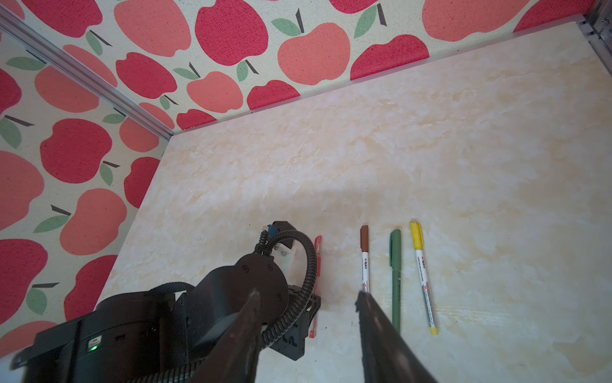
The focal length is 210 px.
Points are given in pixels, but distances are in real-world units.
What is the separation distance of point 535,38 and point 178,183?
91.1 centimetres

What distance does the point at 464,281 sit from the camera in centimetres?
29.1

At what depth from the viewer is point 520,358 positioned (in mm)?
243

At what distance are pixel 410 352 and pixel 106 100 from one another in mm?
999

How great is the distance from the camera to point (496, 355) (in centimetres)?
25.2

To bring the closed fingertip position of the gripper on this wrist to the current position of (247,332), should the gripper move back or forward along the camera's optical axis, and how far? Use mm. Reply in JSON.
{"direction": "back", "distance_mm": 21}

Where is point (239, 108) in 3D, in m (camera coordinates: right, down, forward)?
(-0.233, -0.230, 0.718)

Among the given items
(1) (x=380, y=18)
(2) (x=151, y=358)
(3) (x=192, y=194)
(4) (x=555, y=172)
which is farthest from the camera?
(3) (x=192, y=194)

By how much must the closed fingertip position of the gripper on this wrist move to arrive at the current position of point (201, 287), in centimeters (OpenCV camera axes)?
(-8.3, 2.6, 7.2)

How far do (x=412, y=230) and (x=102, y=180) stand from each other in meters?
0.892

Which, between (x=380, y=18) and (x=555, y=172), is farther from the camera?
(x=380, y=18)

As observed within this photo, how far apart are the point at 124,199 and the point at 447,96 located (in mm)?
972

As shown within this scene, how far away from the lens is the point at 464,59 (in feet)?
1.434

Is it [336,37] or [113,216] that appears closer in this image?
[336,37]

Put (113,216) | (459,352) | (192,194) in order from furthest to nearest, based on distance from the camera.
(113,216) > (192,194) > (459,352)

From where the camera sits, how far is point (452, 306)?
28.6 cm

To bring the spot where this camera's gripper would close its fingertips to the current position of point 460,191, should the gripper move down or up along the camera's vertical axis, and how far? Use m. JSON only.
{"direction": "up", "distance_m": 0.037}

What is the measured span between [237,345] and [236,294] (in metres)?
0.110

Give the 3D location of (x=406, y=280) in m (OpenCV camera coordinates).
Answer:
(0.145, 0.137, 0.318)

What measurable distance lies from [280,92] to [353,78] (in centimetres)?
21.4

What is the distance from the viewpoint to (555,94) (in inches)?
13.44

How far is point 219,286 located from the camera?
16.0cm

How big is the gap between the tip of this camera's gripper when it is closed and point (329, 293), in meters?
0.290

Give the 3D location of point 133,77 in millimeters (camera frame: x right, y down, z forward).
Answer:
(-546, -302, 662)

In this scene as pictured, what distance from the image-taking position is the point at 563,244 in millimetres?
267

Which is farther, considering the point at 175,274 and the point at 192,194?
the point at 192,194

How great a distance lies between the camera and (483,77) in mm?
403
